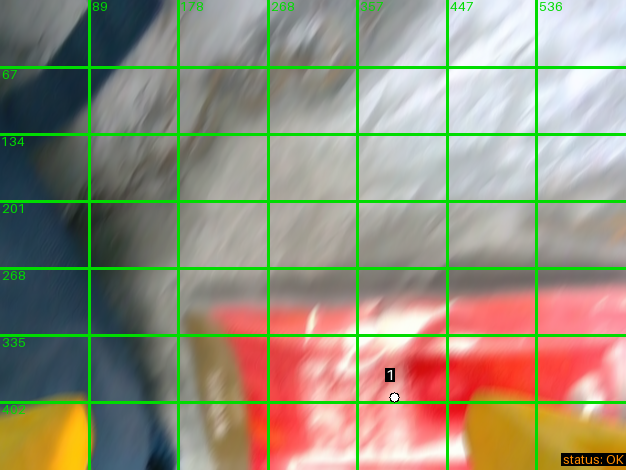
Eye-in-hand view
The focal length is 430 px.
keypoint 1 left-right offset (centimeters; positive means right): +3.8
